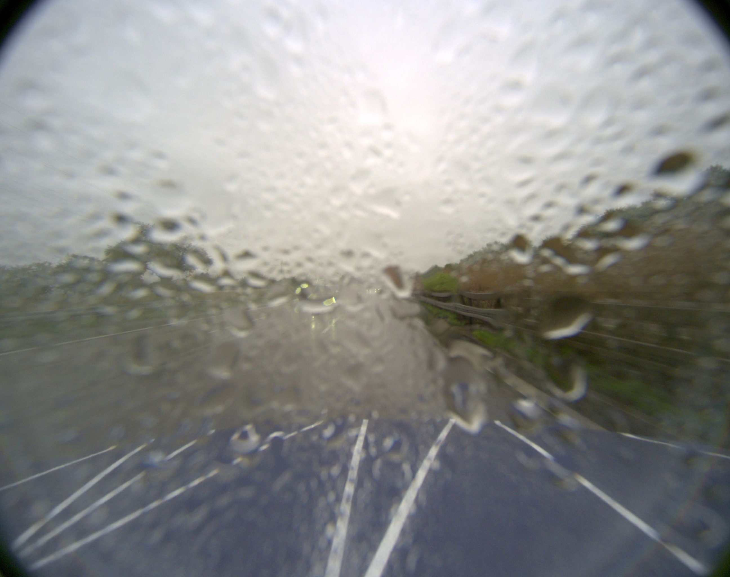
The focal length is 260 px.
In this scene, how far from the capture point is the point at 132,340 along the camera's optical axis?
9.20 metres

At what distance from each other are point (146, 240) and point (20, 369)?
49.5 meters

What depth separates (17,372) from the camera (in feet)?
18.7

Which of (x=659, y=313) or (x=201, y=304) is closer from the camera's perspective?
(x=659, y=313)

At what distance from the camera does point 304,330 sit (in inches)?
403

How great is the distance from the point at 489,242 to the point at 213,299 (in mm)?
66262

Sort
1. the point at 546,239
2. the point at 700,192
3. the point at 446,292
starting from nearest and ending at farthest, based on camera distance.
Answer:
the point at 446,292
the point at 700,192
the point at 546,239

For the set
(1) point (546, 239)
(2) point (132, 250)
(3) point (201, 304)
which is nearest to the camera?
(3) point (201, 304)

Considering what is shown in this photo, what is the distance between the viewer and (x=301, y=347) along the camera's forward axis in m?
7.34

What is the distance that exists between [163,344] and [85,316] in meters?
8.57

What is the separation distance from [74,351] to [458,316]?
12083 millimetres

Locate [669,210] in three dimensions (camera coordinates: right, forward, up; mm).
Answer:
(30868, 26087, 8238)

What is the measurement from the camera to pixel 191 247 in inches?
1998

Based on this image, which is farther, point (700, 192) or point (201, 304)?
point (700, 192)

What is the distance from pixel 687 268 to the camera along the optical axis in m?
3.22

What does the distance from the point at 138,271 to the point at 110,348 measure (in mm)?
46800

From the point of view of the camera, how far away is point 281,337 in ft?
29.5

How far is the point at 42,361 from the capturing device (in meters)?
6.70

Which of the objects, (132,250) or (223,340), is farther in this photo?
(132,250)

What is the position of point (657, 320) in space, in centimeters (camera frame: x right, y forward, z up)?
(390, 343, -39)

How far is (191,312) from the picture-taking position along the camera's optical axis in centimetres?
2013

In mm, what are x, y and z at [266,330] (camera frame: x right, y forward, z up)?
(-4070, 10389, -1601)

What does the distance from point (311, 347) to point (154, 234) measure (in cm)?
5810
